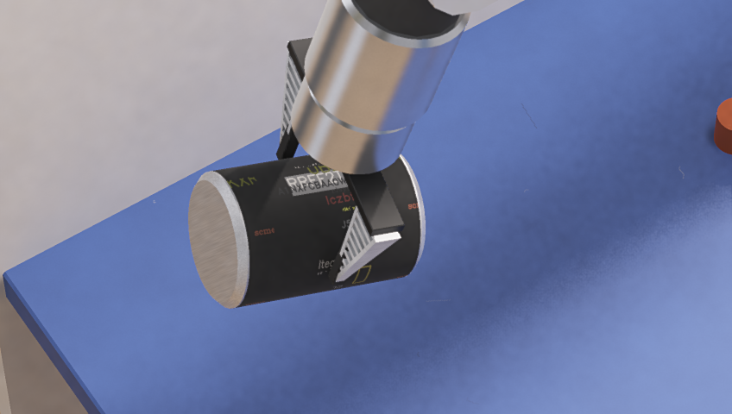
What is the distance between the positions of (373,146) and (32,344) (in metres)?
0.591

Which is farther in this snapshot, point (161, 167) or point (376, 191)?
point (161, 167)

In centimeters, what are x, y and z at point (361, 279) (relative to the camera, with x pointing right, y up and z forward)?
(-0.3, -3.9, 182.2)

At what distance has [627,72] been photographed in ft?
7.414

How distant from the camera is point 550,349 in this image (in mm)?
2136

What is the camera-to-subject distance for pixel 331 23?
1673 millimetres

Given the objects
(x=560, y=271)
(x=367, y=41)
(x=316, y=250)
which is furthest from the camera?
(x=560, y=271)

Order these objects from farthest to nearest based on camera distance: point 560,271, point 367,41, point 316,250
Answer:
point 560,271 > point 316,250 > point 367,41

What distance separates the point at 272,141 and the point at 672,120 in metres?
0.263

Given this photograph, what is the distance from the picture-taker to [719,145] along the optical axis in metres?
2.221

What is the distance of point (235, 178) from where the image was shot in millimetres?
1789

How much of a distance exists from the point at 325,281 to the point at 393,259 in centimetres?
3.9

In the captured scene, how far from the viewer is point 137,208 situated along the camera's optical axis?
2198 mm

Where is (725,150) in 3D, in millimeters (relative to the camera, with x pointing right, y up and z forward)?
(235, 37, 2220)

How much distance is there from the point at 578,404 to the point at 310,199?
0.382 m

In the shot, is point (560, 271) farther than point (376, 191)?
Yes

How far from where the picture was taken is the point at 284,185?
5.878 feet

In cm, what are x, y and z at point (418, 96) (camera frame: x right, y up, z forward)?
(2.6, 5.5, 169.0)

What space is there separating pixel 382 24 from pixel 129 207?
579 millimetres

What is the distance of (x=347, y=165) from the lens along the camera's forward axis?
5.687 ft

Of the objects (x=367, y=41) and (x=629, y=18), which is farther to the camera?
(x=629, y=18)

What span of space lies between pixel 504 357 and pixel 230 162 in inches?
9.10

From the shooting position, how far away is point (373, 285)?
85.20 inches
